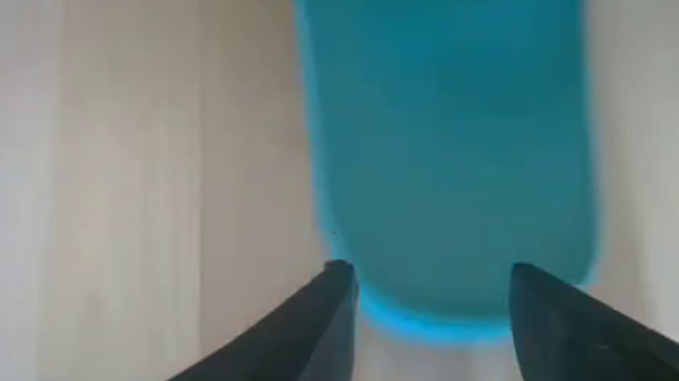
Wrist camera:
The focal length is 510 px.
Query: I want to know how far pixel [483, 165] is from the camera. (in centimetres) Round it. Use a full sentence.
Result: The range from the camera to pixel [483, 165] is 16 cm.
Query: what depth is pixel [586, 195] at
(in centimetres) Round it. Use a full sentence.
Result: Pixel [586, 195] has a depth from the camera of 16 cm.
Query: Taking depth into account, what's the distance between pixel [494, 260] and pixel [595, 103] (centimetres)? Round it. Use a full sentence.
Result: The distance of pixel [494, 260] from pixel [595, 103] is about 7 cm.
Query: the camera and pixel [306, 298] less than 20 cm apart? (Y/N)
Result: Y
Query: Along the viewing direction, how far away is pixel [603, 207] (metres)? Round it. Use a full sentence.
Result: Seen from the camera, pixel [603, 207] lies at a depth of 0.16 m.
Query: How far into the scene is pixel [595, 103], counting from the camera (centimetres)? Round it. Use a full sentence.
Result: From where the picture was taken, pixel [595, 103] is about 17 cm away.
